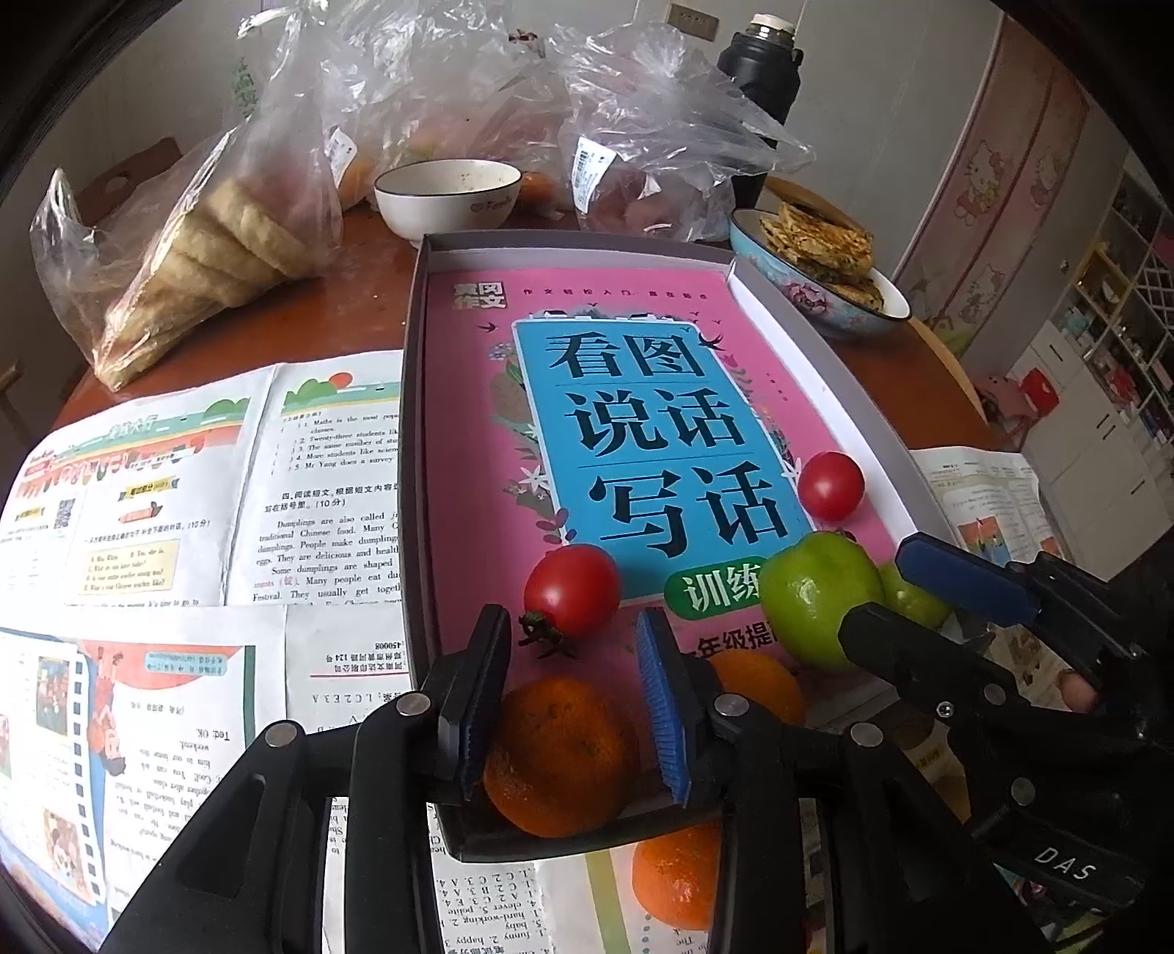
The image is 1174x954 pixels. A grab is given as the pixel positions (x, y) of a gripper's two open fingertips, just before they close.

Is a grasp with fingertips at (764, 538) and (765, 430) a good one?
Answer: No

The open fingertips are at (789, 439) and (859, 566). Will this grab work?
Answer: Yes

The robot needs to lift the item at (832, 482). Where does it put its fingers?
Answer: [[781, 459], [858, 539]]

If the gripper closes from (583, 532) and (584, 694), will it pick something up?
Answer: No

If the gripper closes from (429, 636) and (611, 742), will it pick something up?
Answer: No

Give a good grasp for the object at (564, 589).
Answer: [[496, 580], [640, 634]]

